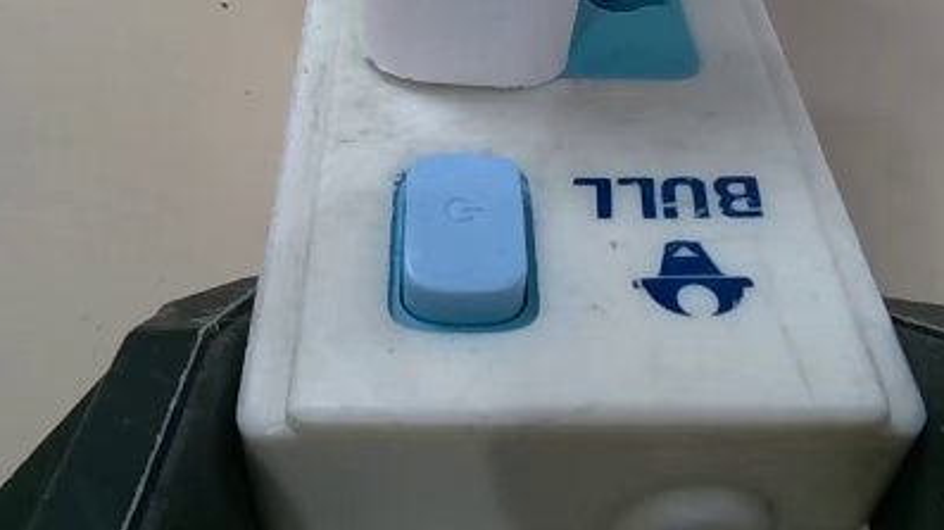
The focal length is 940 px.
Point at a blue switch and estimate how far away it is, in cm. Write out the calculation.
Pixel: (462, 219)
Endpoints: (395, 241), (529, 241)
Apparent size = 529 - 395 = 134 px
Real size: about 1.1 cm
Depth = focal length * real size / apparent size = 940 * 1.1 / 134 = 7.7 cm
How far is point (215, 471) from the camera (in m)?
0.071
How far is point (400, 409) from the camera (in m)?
0.071
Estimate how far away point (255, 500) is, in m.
0.076
